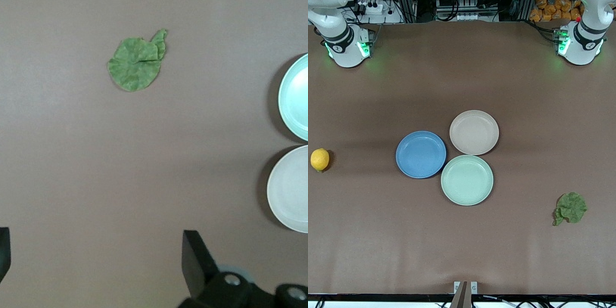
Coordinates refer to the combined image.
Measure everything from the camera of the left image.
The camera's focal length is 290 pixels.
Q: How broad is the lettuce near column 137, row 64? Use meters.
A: Approximately 0.102 m
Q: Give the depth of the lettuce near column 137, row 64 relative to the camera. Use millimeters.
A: Approximately 636 mm
